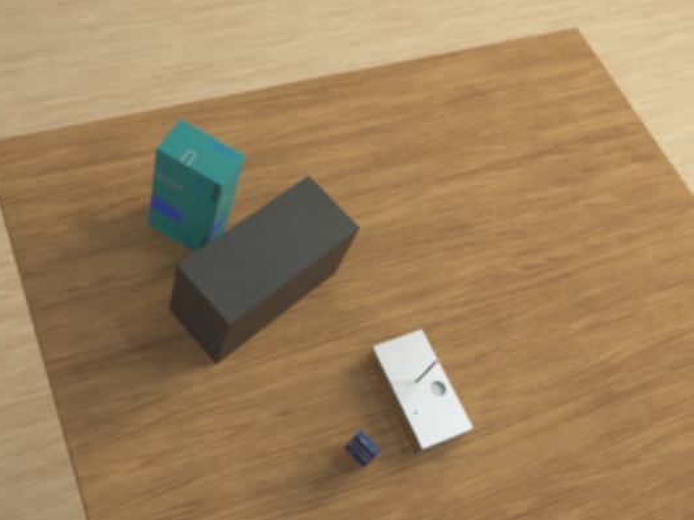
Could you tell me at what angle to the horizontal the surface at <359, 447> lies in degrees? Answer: About 89°.
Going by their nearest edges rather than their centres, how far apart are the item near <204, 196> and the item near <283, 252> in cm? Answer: About 2.6 centimeters.
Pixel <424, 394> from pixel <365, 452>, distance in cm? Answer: About 10.5 centimeters.
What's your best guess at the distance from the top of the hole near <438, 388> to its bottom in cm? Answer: About 0.8 centimeters.
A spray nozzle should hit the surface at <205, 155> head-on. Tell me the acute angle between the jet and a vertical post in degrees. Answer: About 0°.
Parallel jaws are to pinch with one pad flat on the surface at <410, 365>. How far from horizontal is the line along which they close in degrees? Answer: About 90°.
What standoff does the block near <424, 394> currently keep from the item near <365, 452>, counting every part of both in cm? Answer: About 5.5 centimeters.
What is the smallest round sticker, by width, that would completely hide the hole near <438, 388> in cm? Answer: About 2.0 centimeters.
